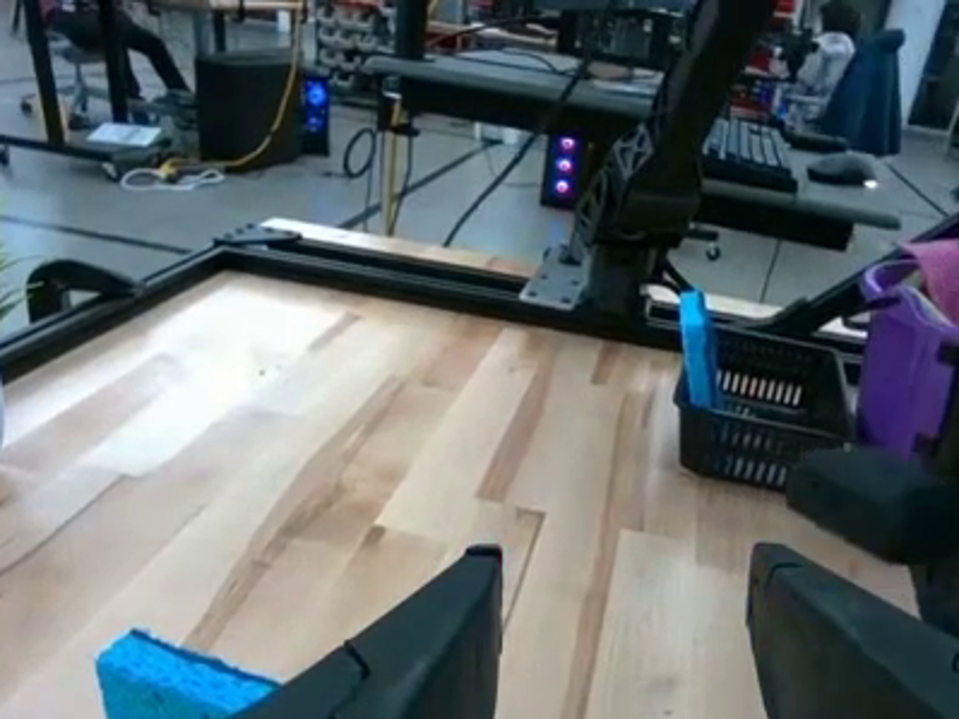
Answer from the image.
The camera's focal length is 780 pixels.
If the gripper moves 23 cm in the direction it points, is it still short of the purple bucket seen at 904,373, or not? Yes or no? yes
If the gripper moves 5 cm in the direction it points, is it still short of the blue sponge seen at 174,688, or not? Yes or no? yes
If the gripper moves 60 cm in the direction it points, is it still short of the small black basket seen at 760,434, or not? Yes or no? no
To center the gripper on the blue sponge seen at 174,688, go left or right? left
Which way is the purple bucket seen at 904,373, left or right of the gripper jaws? right
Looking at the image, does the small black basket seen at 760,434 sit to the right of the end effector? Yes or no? yes
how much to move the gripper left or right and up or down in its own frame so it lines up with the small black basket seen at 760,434 11.1 cm to the right, 10.5 cm down
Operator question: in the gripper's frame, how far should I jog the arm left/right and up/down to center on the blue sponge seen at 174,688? 13.0 cm to the left, 9.8 cm down
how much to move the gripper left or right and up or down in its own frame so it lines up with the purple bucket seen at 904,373 18.9 cm to the right, 6.4 cm down
